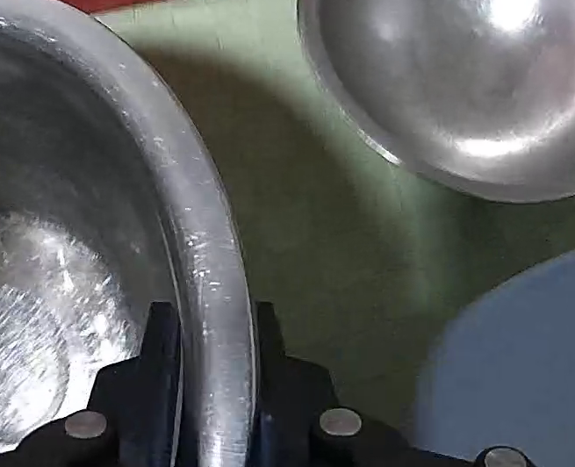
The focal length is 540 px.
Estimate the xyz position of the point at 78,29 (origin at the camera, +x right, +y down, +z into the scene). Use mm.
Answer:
(-45, -45, 107)

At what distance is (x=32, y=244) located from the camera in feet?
0.54

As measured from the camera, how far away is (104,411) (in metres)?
0.08

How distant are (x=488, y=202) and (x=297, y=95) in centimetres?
7.1

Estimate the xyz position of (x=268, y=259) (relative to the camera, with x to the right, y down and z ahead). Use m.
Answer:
(-0.006, 0.008, 0.159)

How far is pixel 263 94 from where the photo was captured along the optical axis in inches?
6.94

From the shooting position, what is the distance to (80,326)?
158 millimetres

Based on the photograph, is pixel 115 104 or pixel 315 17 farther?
pixel 315 17

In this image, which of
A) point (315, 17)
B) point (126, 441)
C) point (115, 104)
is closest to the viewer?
point (126, 441)

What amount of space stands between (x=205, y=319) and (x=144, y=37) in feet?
0.45

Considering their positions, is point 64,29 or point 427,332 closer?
point 64,29

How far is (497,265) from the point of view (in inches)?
5.99

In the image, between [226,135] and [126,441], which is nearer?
[126,441]

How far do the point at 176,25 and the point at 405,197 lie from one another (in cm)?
10.5

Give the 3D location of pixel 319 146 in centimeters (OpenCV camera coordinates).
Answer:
(1.0, -2.7, 16.9)

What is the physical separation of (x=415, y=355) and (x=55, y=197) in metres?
0.12

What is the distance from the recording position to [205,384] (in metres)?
0.09

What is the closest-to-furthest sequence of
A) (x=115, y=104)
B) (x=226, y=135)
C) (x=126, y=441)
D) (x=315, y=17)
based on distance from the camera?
(x=126, y=441)
(x=115, y=104)
(x=315, y=17)
(x=226, y=135)

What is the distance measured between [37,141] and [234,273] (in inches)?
3.39

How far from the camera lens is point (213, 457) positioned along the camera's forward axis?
8.4cm

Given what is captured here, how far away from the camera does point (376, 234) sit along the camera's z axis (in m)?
0.16

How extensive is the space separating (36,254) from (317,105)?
10.4cm

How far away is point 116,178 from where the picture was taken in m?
0.14
